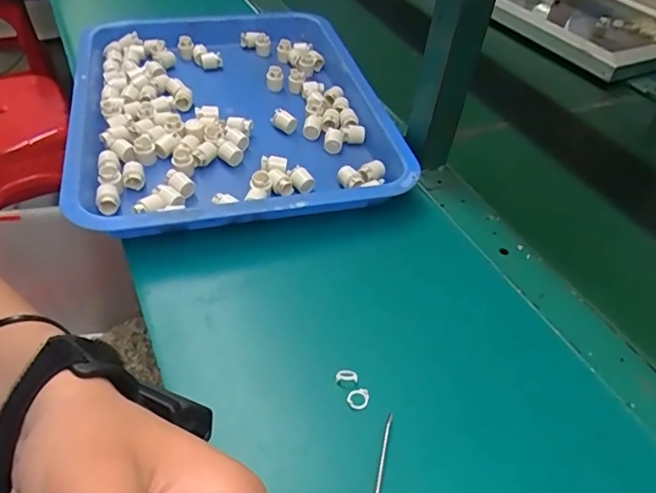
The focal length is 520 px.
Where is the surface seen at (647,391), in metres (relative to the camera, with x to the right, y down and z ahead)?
(0.244, 0.111, 0.395)

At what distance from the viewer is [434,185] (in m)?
0.57

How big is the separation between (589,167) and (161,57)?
2.032 ft

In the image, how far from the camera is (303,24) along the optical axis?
801mm

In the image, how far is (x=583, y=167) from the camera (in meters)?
0.74

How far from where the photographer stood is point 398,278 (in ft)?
1.62

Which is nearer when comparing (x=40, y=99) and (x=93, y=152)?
(x=93, y=152)

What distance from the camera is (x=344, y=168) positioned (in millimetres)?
543

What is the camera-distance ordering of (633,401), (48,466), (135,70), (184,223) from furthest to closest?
(135,70), (184,223), (633,401), (48,466)

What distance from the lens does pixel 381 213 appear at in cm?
53.0

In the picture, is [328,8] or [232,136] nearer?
[232,136]

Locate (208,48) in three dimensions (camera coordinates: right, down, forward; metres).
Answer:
(-0.168, -0.278, 0.727)

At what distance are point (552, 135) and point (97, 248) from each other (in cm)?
84.0

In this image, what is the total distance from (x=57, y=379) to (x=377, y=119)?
464 mm

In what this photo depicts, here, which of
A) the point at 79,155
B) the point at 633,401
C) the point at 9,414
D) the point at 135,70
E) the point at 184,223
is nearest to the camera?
the point at 9,414

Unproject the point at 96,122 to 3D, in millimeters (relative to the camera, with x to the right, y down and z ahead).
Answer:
(-262, -140, 584)

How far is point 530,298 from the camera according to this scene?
0.46 m

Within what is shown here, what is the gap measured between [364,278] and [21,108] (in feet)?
3.44

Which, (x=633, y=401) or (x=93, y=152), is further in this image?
(x=93, y=152)

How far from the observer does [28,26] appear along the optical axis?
6.371 feet

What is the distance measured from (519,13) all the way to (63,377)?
3.033 ft

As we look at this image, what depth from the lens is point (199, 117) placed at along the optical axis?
0.61 metres

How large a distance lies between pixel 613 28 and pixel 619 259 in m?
0.55
